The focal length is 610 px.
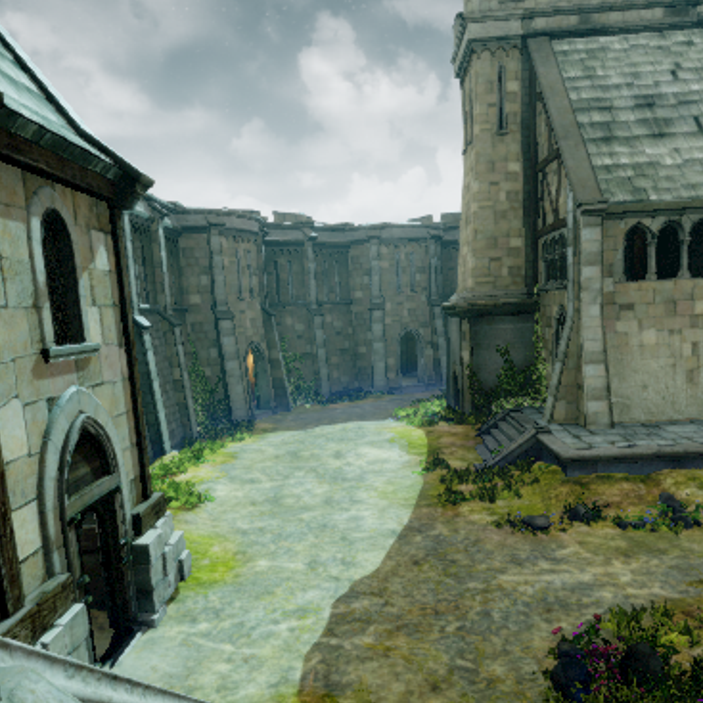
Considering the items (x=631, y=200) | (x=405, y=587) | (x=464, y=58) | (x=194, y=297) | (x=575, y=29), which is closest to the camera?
(x=405, y=587)

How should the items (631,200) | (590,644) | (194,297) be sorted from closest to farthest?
1. (590,644)
2. (631,200)
3. (194,297)

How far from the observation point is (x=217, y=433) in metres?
27.4

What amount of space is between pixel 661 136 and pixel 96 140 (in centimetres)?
1792

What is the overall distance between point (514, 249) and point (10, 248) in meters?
20.3

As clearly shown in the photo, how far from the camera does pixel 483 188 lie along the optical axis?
2484 cm

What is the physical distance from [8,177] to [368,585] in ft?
28.6

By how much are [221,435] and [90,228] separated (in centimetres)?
1733

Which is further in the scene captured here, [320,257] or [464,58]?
[320,257]

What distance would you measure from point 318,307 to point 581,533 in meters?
26.2

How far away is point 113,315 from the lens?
34.5ft

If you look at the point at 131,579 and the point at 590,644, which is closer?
the point at 590,644

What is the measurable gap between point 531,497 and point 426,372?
24.6m

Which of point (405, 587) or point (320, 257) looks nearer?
point (405, 587)

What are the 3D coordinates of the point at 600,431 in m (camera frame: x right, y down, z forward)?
(7.39, 2.46, 18.03)

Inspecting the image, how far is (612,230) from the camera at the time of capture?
1923 centimetres

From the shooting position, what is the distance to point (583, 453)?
52.1ft

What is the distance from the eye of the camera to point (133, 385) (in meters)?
10.9

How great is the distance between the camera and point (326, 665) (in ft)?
28.4

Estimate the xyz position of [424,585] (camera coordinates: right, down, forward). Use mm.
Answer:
(1366, 4429, 11132)

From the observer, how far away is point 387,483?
59.0ft

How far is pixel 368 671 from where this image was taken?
8.45 m

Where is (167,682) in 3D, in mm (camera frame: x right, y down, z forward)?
(-2652, 4788, 8372)
